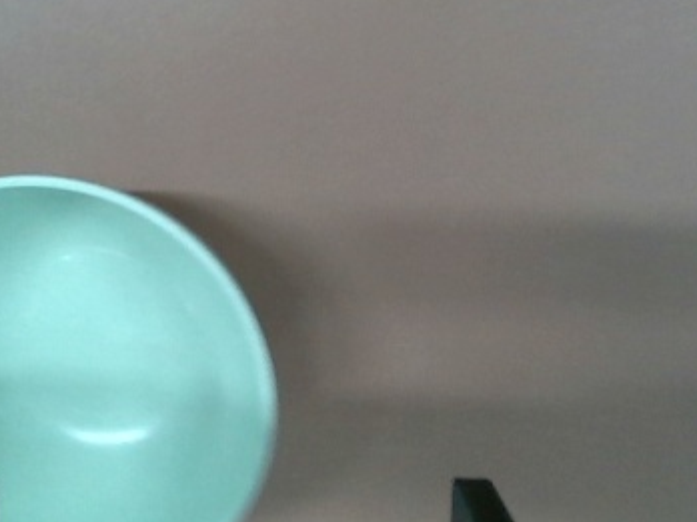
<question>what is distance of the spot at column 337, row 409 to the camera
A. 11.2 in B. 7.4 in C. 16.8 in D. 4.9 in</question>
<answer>A.</answer>
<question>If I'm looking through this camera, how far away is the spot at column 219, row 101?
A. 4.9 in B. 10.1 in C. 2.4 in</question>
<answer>B.</answer>
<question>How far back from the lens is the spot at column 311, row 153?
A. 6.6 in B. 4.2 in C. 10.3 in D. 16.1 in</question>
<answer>C.</answer>
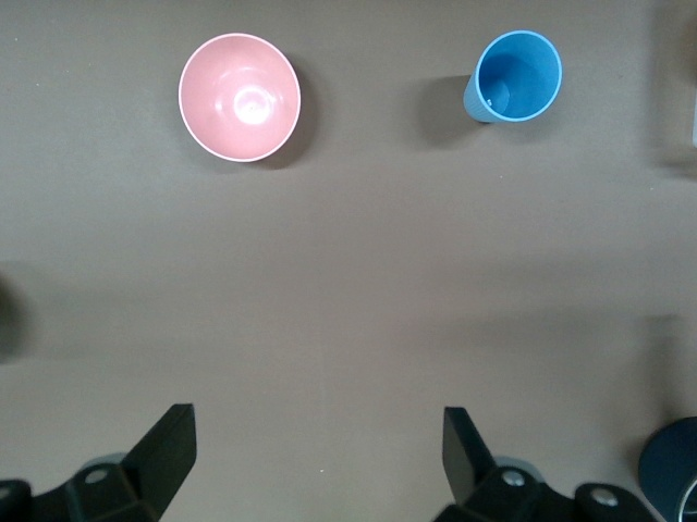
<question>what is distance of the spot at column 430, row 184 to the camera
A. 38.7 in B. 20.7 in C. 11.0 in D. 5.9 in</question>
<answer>B.</answer>
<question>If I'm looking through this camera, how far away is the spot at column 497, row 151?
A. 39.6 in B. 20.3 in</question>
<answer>B.</answer>
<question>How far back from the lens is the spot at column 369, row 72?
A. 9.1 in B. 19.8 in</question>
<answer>B.</answer>
